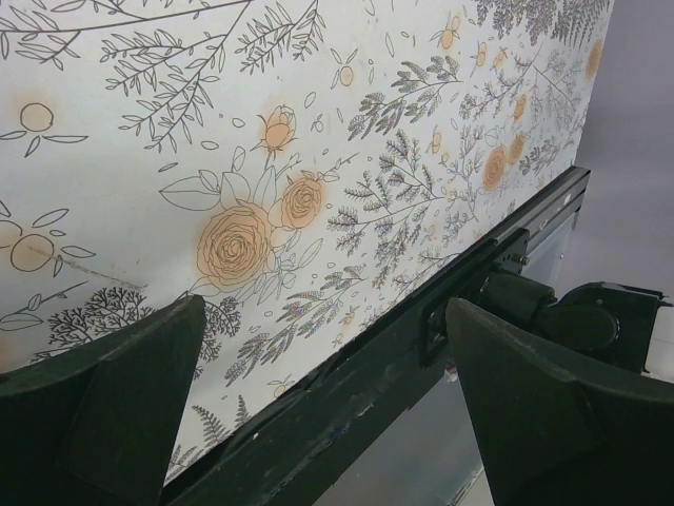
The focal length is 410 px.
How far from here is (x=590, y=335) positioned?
32.6 cm

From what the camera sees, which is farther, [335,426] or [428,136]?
[335,426]

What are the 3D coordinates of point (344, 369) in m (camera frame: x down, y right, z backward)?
(0.081, 0.012, -0.297)

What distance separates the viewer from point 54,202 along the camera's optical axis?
5.12 inches

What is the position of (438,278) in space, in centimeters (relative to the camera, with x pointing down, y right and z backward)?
(1.9, 9.5, -35.9)

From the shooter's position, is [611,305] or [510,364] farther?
[611,305]

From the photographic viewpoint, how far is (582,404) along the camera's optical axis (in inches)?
2.77

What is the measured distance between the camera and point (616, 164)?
53.8cm

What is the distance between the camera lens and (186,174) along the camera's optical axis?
158mm

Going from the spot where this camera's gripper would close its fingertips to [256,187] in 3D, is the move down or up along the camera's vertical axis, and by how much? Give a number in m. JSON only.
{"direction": "up", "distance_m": 0.049}

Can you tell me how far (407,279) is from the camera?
1.022 feet

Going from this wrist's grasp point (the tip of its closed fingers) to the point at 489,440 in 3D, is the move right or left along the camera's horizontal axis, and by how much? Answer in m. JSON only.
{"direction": "right", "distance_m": 0.045}

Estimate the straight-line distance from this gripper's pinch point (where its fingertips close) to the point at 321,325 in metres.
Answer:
0.107

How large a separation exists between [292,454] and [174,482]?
0.301 feet

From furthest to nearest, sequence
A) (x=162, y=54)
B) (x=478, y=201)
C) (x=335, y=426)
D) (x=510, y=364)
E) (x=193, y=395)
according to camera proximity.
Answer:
(x=478, y=201) > (x=335, y=426) > (x=193, y=395) > (x=162, y=54) > (x=510, y=364)

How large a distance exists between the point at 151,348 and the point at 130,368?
11 millimetres

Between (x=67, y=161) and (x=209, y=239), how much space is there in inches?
2.40

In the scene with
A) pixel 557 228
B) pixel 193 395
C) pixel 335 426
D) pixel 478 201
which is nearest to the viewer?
pixel 193 395

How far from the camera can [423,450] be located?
0.486m

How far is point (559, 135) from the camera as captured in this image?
44.5 centimetres

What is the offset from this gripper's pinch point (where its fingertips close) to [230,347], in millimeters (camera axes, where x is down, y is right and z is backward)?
(27, -48, -56)

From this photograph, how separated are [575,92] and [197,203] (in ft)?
1.460

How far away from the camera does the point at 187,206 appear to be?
163mm

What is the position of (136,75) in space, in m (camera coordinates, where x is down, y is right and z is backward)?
(-0.060, -0.063, -0.134)

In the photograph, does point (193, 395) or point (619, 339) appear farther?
point (619, 339)

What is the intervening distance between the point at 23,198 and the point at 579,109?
53.1 centimetres

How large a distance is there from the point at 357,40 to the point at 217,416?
0.662 feet
